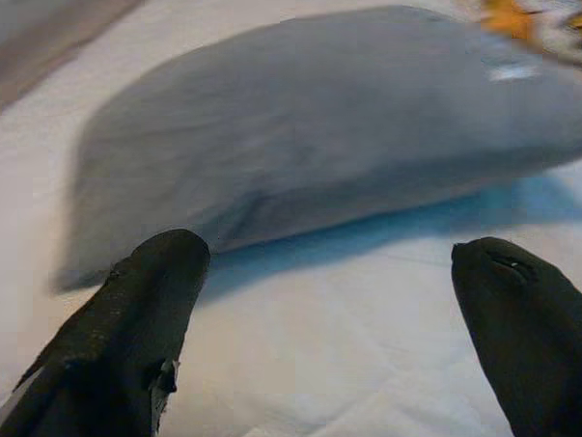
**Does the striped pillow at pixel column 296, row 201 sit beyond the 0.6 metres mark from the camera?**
striped pillow not found

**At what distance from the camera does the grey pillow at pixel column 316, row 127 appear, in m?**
~0.274 metres

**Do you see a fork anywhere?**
no

